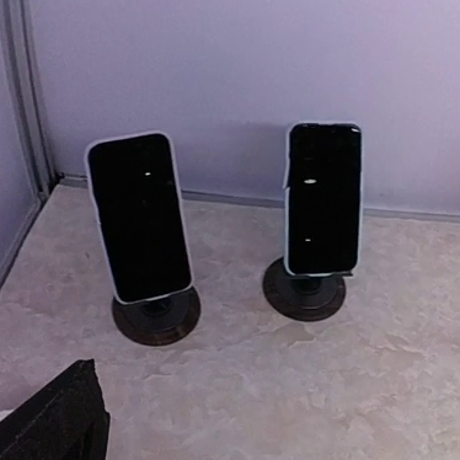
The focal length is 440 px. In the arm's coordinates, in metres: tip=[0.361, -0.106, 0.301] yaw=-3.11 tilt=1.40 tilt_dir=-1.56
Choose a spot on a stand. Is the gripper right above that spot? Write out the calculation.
Stand: at (305, 299)
Where the gripper would land: below the image
Gap right in the image ~ 0.066 m
Gap up in the image ~ 0.241 m
Image right, in the arm's axes = (cos(yaw), sin(yaw)) = (cos(-3.11), sin(-3.11)) = (-1.000, -0.032)
Image up, in the arm's axes = (-sin(yaw), cos(yaw)) = (0.032, -1.000)
Move = gap right * image right + gap up * image up = 0.066 * (-1.000, -0.032) + 0.241 * (0.032, -1.000) = (-0.058, -0.243) m
Target = tip + move = (0.361, -0.106) + (-0.058, -0.243) = (0.303, -0.349) m
Distance to move = sqrt((-0.058)**2 + (-0.243)**2) = 0.250 m
Lined up (within 0.02 m)? 0.250 >= 0.02, so no
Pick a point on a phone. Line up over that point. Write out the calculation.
Phone: at (133, 180)
Where the gripper would land: below the image
Gap right in the image ~ -0.103 m
Gap up in the image ~ 0.224 m
Image right, in the arm's axes = (cos(yaw), sin(yaw)) = (cos(-3.11), sin(-3.11)) = (-1.000, -0.032)
Image up, in the arm's axes = (-sin(yaw), cos(yaw)) = (0.032, -1.000)
Move = gap right * image right + gap up * image up = -0.103 * (-1.000, -0.032) + 0.224 * (0.032, -1.000) = (0.110, -0.221) m
Target = tip + move = (0.361, -0.106) + (0.110, -0.221) = (0.471, -0.327) m
Distance to move = sqrt(0.110**2 + (-0.221)**2) = 0.247 m
Lined up already (within 0.02 m)? 0.247 >= 0.02, so no
